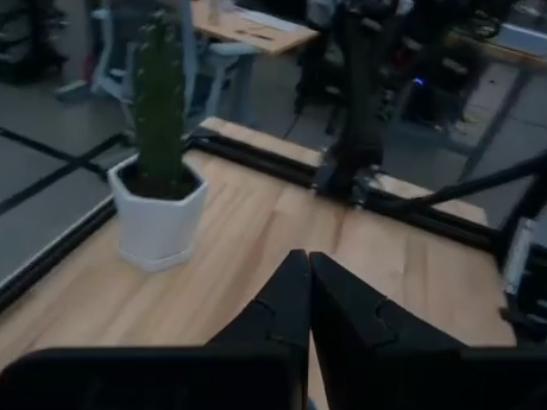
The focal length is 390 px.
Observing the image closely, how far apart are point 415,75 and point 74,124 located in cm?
256.8

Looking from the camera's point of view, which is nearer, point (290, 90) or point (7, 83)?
point (7, 83)

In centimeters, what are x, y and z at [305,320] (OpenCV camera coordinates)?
(0.6, 2.0, 6.7)

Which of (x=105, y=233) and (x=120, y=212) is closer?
(x=120, y=212)

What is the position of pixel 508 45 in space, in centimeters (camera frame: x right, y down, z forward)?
(136.0, -92.3, 221.3)

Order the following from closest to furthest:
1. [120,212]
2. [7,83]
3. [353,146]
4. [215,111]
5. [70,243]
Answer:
[120,212] → [70,243] → [353,146] → [215,111] → [7,83]

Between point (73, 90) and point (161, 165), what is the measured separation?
111.81 inches

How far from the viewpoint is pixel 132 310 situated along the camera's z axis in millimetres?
544

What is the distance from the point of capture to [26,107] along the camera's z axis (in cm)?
260.6

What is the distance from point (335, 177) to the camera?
0.873 meters

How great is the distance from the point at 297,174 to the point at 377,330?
86.1cm

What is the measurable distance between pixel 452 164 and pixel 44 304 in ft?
10.331

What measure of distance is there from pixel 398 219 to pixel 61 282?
678 mm

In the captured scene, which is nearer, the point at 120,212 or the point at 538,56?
the point at 120,212

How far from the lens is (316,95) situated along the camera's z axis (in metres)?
3.406

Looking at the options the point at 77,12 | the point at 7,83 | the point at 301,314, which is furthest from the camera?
the point at 77,12

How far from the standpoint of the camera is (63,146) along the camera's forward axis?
234.8 cm

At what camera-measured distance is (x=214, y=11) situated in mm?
2312

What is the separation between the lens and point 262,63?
4025mm

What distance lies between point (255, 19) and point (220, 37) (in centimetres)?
55.0

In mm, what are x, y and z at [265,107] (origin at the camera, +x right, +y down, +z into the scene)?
(-64, -802, 3174)

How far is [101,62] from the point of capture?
6.294 feet

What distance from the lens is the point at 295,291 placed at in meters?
0.078
